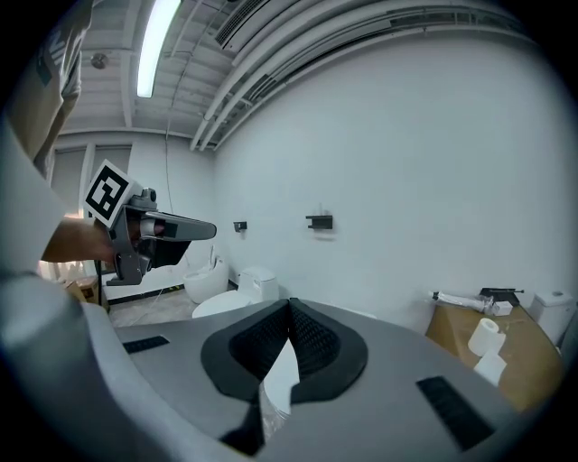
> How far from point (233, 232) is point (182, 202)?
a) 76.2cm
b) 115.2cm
b)
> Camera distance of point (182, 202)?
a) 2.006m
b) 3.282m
a)
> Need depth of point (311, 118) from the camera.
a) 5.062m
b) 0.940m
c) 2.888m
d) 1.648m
b)
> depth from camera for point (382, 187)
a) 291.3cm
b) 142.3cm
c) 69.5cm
c)
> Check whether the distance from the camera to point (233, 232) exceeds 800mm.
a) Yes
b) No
a)
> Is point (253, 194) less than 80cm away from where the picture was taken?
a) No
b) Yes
a)
